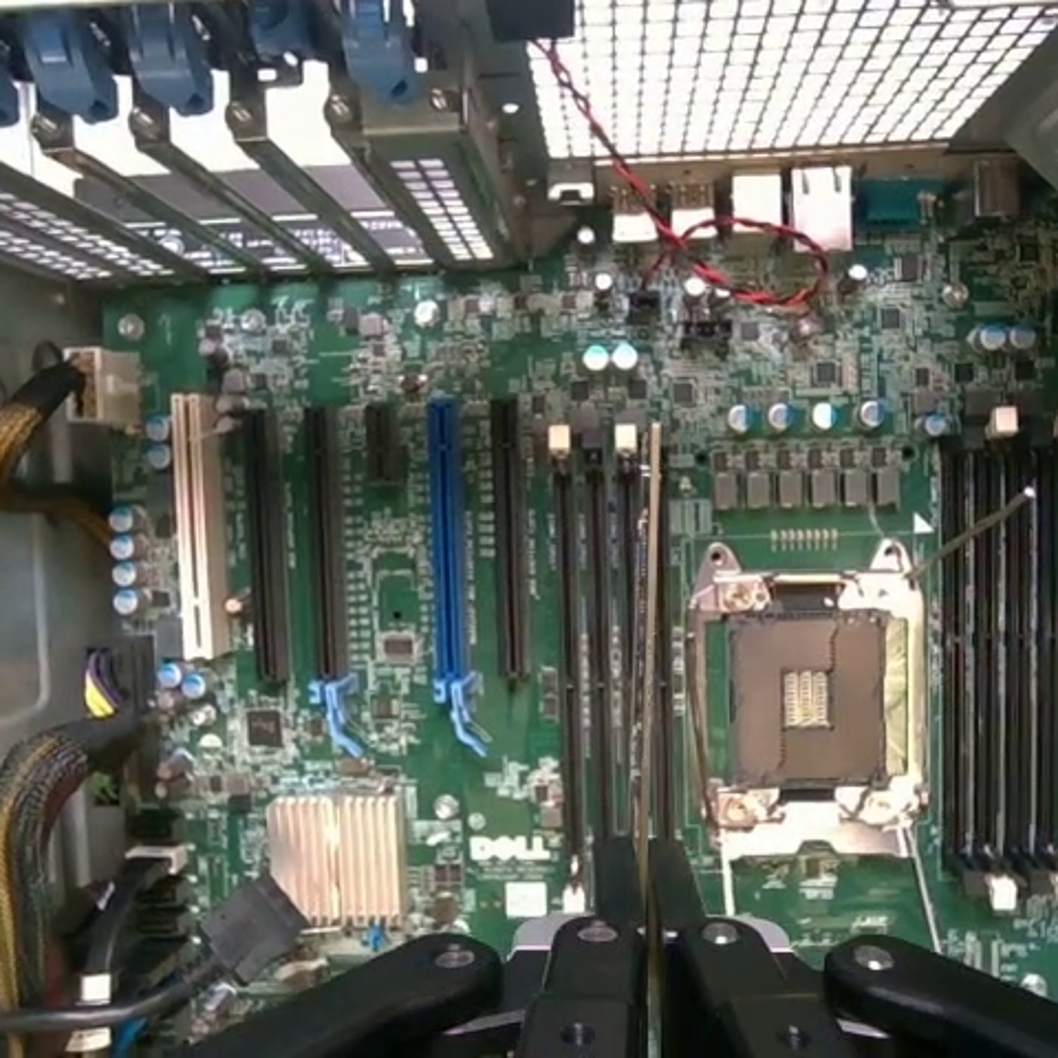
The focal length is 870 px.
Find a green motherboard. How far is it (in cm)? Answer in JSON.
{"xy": [818, 333], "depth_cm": 28.2}
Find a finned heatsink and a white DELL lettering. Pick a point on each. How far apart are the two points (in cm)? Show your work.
Finned heatsink: at (336, 856), depth ≈ 29.3 cm
White DELL lettering: at (512, 845), depth ≈ 29.6 cm
Offset in the image plane ≈ 6.0 cm
Depth offset = 29.6 − 29.3 = 0.3 cm
Straight-line distance = √(offset in the image plane² + depth offset²) = √(6.0² + 0.3²) = 6.0 cm
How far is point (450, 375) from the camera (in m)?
0.289
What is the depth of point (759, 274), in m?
0.282
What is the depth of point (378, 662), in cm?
29.5
